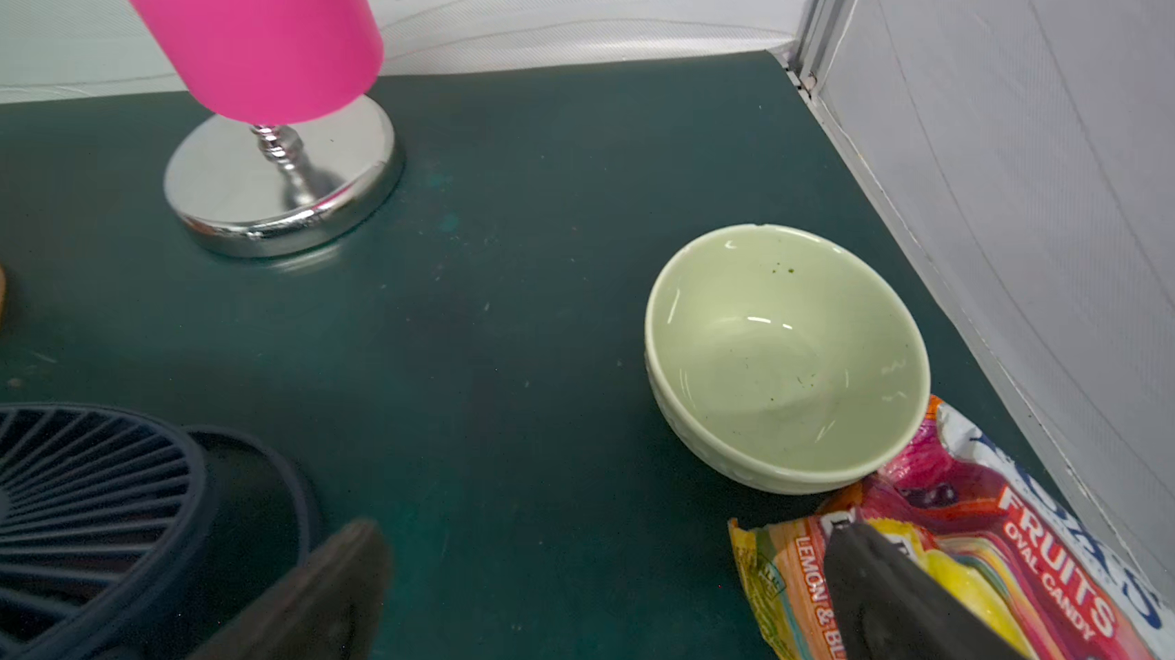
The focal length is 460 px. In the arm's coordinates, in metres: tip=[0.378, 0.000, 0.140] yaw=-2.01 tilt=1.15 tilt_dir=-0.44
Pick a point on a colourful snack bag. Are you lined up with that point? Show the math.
Colourful snack bag: pixel (952, 501)
Spot straight below the gripper: (596, 625)
Error right in the image ≈ 0.130 m
Error up in the image ≈ 0.031 m
Image right, in the arm's axes = (cos(yaw), sin(yaw)) = (cos(-2.01), sin(-2.01)) = (-0.425, -0.905)
Image up, in the arm's axes = (-sin(yaw), cos(yaw)) = (0.905, -0.425)
Move = error right · image right + error up · image up = 0.130 · (-0.425, -0.905) + 0.031 · (0.905, -0.425) = (-0.027, -0.131) m
Target = tip + move = (0.378, 0.000) + (-0.027, -0.131) = (0.351, -0.131) m
Distance to move = √((-0.027)² + (-0.131)²) = 0.134 m
Lined up (within 0.02 m)? 0.134 ≥ 0.02, so no
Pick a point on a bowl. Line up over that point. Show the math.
Bowl: pixel (787, 355)
Spot straight below the gripper: (596, 625)
Error right in the image ≈ 0.099 m
Error up in the image ≈ 0.109 m
Image right, in the arm's axes = (cos(yaw), sin(yaw)) = (cos(-2.01), sin(-2.01)) = (-0.425, -0.905)
Image up, in the arm's axes = (-sin(yaw), cos(yaw)) = (0.905, -0.425)
Move = error right · image right + error up · image up = 0.099 · (-0.425, -0.905) + 0.109 · (0.905, -0.425) = (0.057, -0.136) m
Target = tip + move = (0.378, 0.000) + (0.057, -0.136) = (0.435, -0.136) m
Distance to move = √(0.057² + (-0.136)²) = 0.147 m
Already lined up (within 0.02 m)? 0.147 ≥ 0.02, so no
